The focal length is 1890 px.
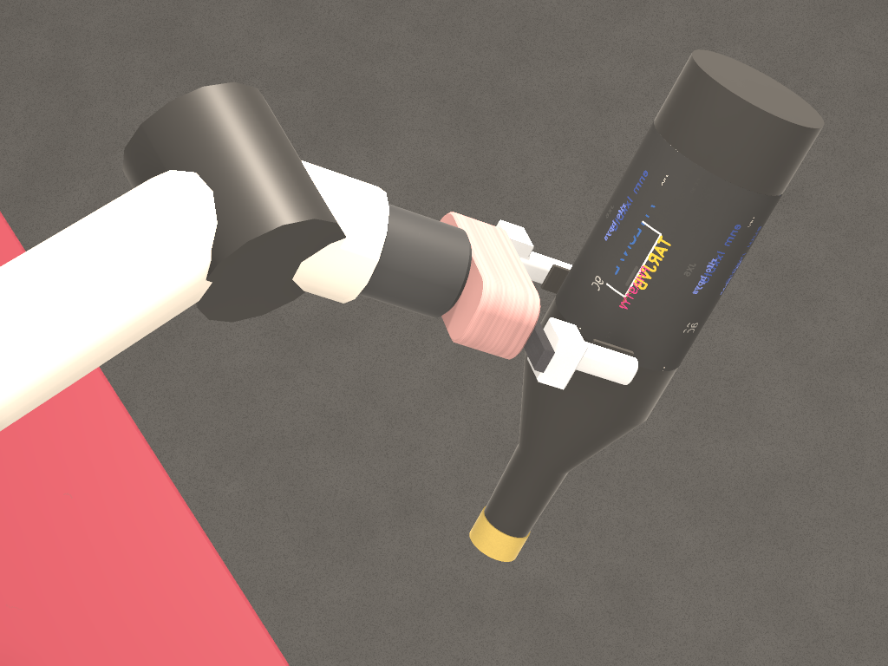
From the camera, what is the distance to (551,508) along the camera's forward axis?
2.15m

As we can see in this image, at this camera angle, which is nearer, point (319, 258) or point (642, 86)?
point (319, 258)

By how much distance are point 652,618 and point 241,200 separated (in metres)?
1.32

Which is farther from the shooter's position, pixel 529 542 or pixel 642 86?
pixel 642 86

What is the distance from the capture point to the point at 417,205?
2324 mm

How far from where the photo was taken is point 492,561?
6.975 feet

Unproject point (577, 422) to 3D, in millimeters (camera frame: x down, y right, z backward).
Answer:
(48, 71, -1001)

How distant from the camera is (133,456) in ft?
3.86

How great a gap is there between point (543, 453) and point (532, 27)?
1487 mm

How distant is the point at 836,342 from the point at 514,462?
1278 mm

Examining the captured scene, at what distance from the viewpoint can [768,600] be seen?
2.11 meters

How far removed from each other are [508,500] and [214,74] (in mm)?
1459

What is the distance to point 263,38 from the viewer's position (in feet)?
7.97

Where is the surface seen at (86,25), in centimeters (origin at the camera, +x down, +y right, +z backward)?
(-39.6, -46.1, -243.6)

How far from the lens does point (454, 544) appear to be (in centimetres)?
213.5

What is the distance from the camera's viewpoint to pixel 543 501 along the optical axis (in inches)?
41.23

